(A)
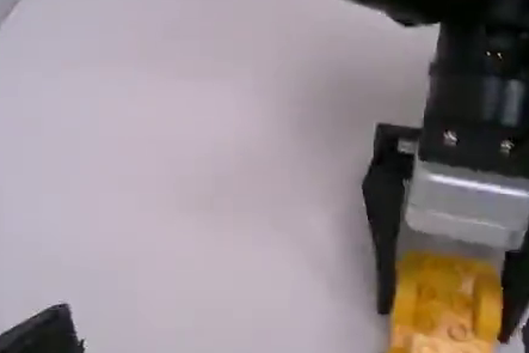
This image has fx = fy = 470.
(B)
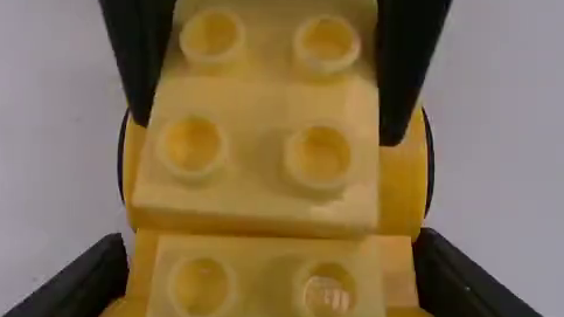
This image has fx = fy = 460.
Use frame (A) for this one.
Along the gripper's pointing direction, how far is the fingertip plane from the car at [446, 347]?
0.094m
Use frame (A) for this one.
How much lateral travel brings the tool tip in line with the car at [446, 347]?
0.071m to the right
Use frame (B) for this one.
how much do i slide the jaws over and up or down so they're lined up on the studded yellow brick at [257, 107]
0.002m to the left / 0.042m up
